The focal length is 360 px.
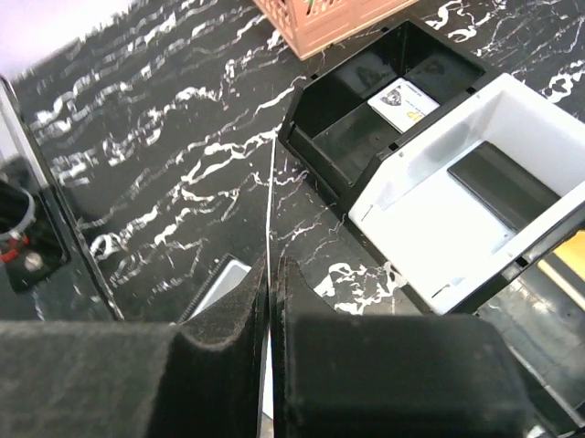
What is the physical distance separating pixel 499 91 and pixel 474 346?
0.345 meters

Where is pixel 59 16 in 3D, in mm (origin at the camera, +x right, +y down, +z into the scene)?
(-368, -325, 561)

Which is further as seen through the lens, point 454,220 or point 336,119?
point 336,119

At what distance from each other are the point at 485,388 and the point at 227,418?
4.6 centimetres

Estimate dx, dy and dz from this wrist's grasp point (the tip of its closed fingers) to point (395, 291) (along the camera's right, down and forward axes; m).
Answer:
(0.103, 0.047, 0.183)

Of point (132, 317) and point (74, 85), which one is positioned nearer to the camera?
point (132, 317)

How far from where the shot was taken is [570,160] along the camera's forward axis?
0.296m

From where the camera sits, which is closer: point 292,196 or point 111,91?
point 292,196

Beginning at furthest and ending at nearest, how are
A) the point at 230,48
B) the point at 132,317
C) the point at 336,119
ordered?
the point at 230,48
the point at 336,119
the point at 132,317

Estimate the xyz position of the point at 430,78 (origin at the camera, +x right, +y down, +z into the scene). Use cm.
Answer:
(14.9, -15.7, 38.9)

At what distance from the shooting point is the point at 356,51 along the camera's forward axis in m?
0.360

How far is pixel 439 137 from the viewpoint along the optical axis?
30.6cm

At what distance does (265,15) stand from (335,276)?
0.401m

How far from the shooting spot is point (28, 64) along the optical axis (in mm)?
576

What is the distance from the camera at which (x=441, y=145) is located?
12.68 inches

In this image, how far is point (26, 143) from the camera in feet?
1.648

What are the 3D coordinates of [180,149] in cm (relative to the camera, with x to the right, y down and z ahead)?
(-14.0, -9.1, 44.6)

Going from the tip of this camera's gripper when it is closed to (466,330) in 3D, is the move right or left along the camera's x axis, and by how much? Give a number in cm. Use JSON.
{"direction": "right", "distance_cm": 2.4}

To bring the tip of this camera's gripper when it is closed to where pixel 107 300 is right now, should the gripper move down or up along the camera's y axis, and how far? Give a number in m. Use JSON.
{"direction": "down", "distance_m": 0.067}

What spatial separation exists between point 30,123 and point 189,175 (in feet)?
0.946

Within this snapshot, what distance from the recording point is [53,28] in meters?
0.567

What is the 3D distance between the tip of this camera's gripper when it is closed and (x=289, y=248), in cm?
21.9

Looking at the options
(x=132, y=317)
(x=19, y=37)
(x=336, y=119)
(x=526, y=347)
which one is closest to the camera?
(x=526, y=347)

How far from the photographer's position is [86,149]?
1.561 ft

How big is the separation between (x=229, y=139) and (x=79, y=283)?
238 mm

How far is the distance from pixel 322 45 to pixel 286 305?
455 mm

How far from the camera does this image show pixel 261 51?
490 millimetres
